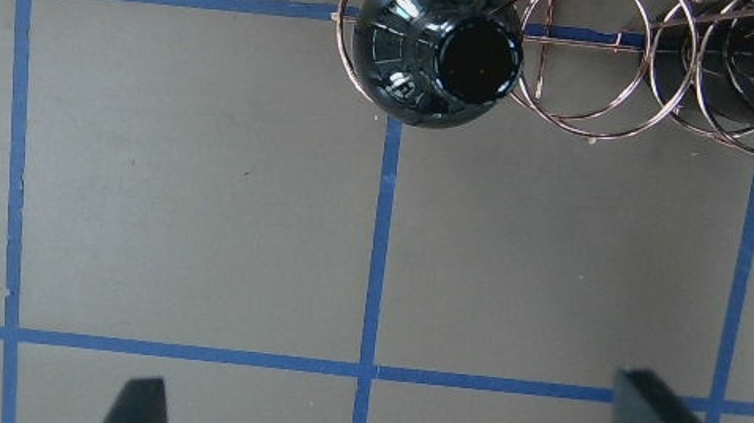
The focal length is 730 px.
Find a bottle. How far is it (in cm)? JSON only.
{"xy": [438, 40], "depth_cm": 21.3}
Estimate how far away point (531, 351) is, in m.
0.495
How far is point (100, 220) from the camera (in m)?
0.489
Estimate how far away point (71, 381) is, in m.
0.508
